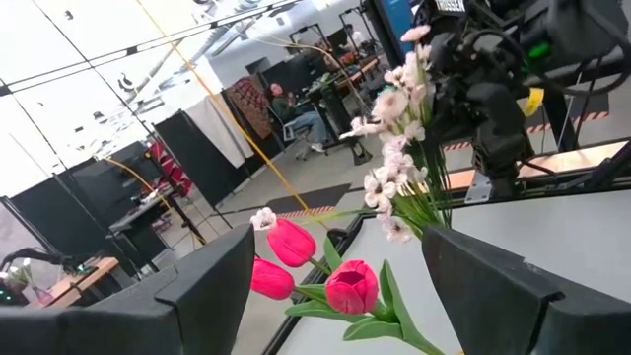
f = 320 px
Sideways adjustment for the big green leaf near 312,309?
1.6 centimeters left to line up with the big green leaf near 312,309.

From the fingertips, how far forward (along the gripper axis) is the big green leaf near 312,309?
14.2 centimeters or so.

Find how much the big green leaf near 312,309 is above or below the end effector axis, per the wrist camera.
Offset is 15.8 centimeters down.

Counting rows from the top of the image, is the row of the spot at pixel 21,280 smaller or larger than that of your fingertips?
The row number is larger for the spot at pixel 21,280.

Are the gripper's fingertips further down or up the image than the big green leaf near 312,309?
The gripper's fingertips are further up in the image.

